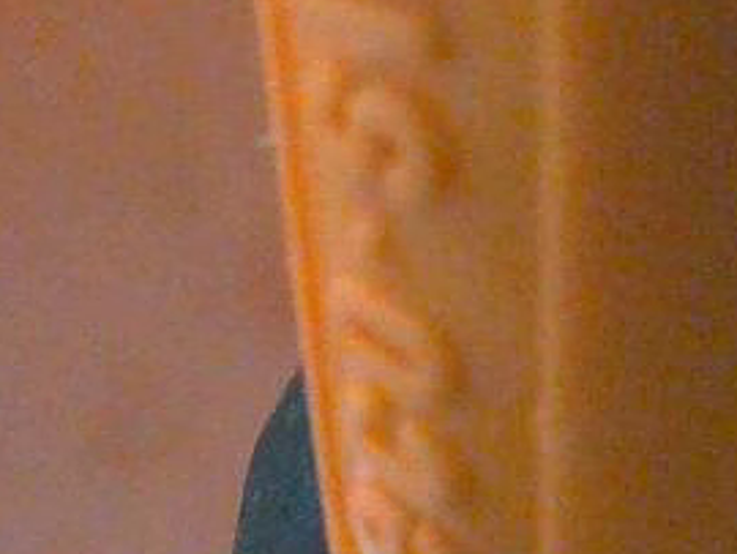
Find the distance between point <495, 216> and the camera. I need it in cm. About 5.4 cm from the camera.
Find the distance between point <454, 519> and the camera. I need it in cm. About 6.5 cm from the camera.
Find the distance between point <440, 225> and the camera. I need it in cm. About 5.7 cm from the camera.
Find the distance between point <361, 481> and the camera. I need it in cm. About 6.9 cm from the camera.
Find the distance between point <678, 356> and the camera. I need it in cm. About 5.4 cm from the camera.
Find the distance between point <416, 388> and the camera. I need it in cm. About 6.3 cm from the camera.
